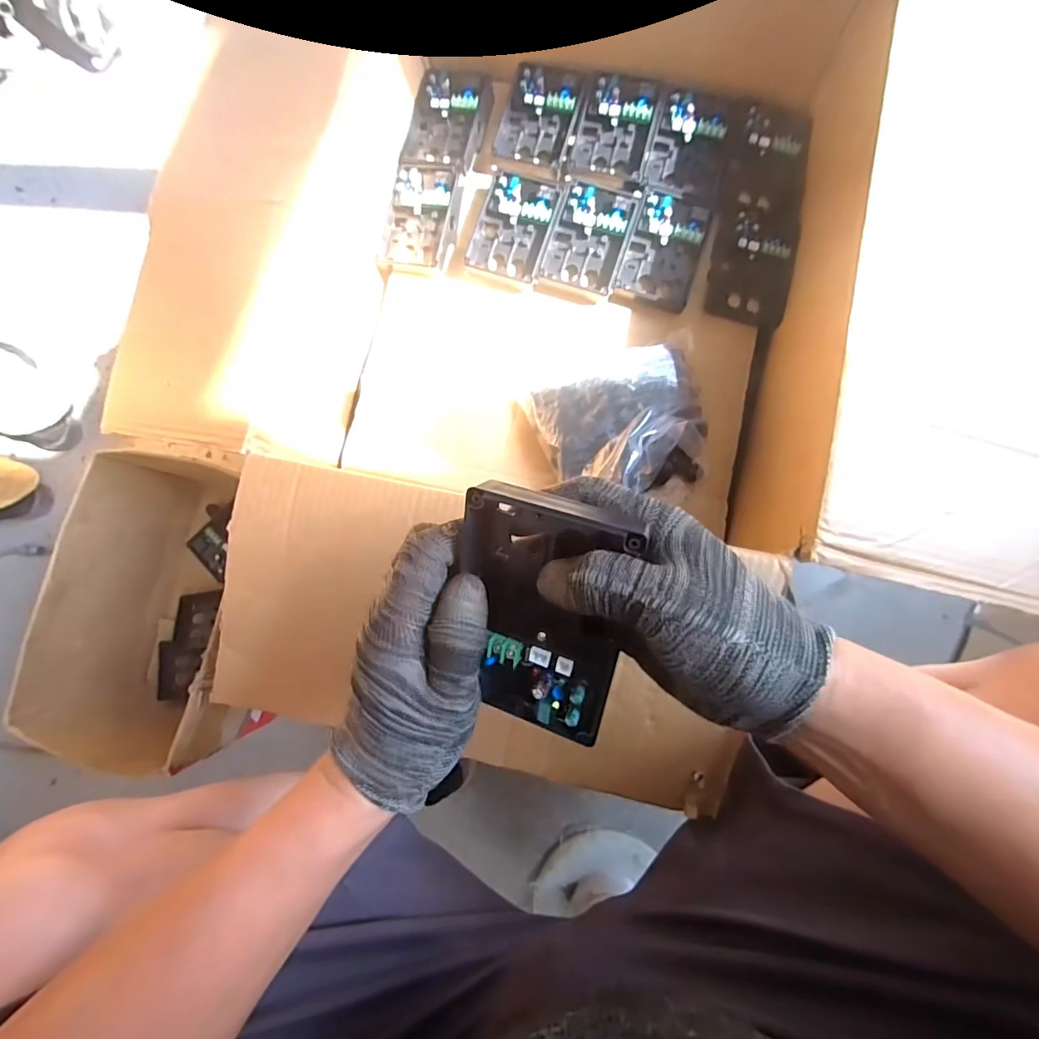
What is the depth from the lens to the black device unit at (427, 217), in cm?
58.3
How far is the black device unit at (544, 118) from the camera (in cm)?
57.9
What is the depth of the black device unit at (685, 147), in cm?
56.1
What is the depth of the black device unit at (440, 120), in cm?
59.2
